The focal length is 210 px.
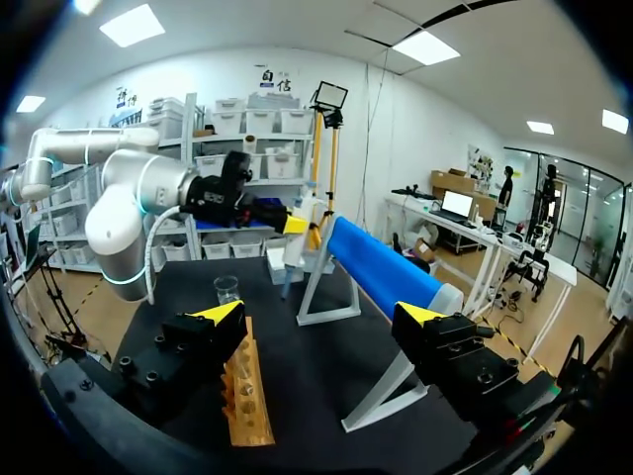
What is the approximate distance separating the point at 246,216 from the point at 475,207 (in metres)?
2.060

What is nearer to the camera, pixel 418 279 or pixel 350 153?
pixel 418 279

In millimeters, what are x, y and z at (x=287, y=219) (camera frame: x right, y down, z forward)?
(-48, -17, 300)

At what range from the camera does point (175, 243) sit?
6.055 ft

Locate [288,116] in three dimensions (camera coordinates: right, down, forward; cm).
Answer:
(-28.9, -102.4, 165.3)

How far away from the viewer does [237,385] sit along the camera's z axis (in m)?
0.220

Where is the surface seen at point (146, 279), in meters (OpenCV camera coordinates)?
(-0.244, 0.068, 0.212)

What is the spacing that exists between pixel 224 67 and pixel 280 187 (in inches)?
66.12

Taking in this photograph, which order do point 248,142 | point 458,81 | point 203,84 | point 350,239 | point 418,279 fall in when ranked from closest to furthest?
1. point 418,279
2. point 350,239
3. point 248,142
4. point 203,84
5. point 458,81

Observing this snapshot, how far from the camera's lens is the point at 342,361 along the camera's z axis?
0.366 meters

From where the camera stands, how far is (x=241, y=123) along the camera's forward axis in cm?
171.6

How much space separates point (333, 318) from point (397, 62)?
3002 mm

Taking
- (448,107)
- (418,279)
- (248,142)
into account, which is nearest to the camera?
(418,279)

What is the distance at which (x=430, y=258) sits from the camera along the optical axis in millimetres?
1948

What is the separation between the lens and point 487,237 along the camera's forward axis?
1.246 meters

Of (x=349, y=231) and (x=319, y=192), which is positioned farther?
(x=319, y=192)

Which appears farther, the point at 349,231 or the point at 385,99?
the point at 385,99

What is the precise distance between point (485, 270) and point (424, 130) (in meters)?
2.386

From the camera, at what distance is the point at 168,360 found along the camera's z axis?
0.061 metres

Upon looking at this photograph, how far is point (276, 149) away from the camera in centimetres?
169.6

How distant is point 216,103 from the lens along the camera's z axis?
1488 millimetres

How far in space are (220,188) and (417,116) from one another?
3.297 m

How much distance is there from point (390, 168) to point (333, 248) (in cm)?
267.2
